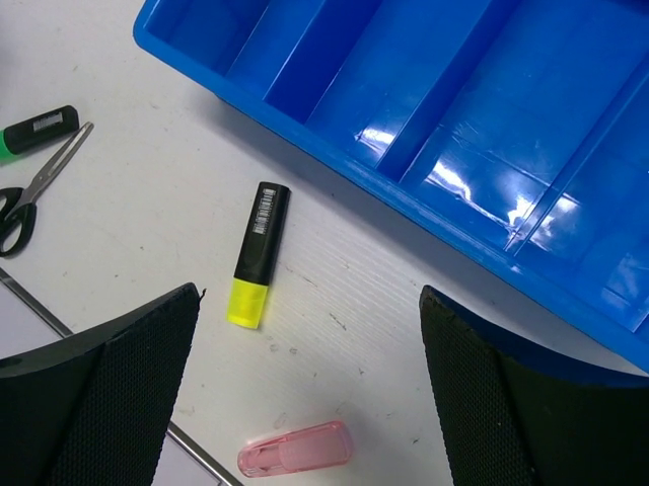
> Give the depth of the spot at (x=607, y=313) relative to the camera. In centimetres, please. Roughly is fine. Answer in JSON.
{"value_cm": 22}
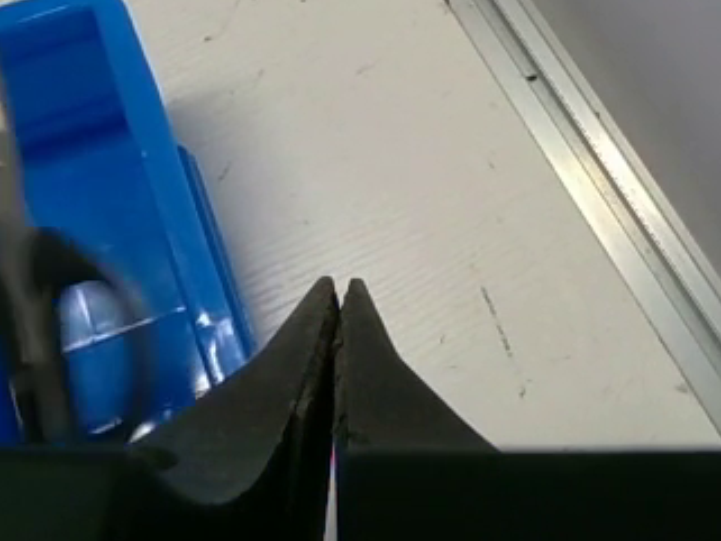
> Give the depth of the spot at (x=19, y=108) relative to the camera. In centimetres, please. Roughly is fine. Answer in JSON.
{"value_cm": 33}
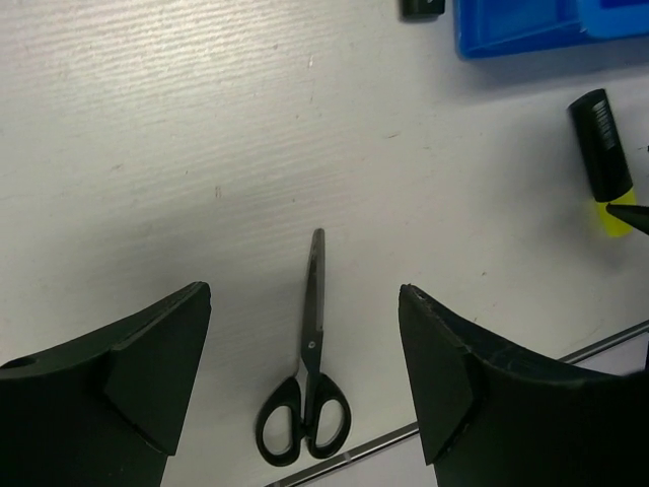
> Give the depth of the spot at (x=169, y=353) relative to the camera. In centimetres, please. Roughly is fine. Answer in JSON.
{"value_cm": 11}
